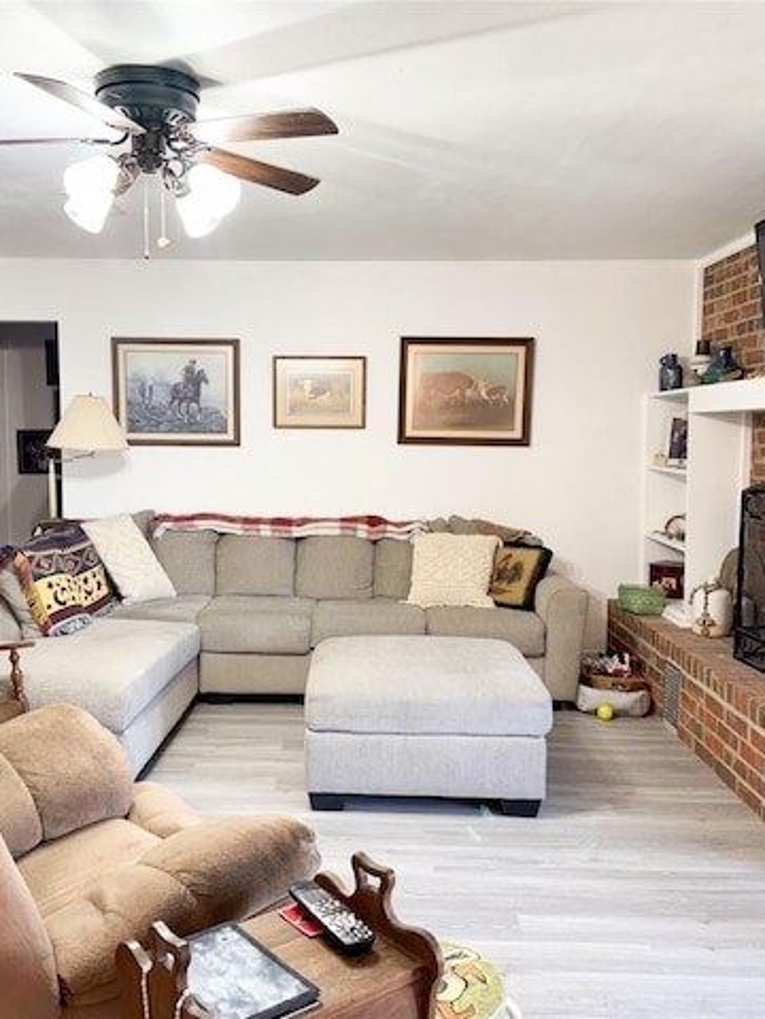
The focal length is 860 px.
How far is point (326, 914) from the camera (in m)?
1.504
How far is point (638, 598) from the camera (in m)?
4.514
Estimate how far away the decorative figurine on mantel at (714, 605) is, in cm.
404.7
